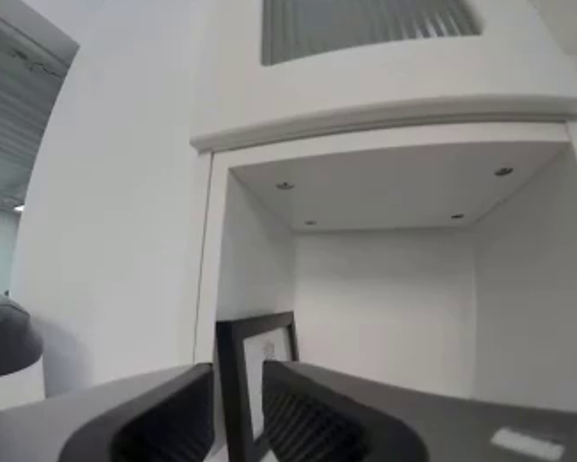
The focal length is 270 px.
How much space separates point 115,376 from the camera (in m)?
0.464

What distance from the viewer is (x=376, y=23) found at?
0.586 feet

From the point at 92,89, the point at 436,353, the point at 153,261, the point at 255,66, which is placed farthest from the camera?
the point at 92,89

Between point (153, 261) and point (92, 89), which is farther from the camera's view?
point (92, 89)

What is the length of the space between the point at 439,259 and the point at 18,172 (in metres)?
4.286

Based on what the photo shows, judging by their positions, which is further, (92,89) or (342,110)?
(92,89)

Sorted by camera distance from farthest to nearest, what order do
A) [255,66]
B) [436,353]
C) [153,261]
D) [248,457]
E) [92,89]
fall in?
1. [92,89]
2. [153,261]
3. [436,353]
4. [255,66]
5. [248,457]

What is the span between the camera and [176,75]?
61.2cm

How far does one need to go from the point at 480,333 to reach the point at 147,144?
0.738m

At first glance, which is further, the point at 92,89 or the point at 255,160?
the point at 92,89

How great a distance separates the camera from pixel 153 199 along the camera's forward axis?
0.531 metres

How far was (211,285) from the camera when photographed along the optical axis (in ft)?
0.607

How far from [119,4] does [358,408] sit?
180.9 centimetres

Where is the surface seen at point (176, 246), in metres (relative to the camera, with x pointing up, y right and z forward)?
(-0.031, -0.216, 0.484)

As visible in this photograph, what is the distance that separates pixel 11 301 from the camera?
0.378m

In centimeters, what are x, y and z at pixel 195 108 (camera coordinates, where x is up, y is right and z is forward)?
(10.5, -7.6, 20.5)

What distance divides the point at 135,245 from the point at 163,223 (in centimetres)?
9.2

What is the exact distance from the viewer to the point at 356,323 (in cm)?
36.8

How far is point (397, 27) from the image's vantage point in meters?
0.172

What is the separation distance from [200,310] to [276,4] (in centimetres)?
28.7

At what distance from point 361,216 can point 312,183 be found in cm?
11.8

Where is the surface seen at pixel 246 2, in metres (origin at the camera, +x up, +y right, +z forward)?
(0.238, -0.034, 0.226)

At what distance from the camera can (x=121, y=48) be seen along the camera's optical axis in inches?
31.21
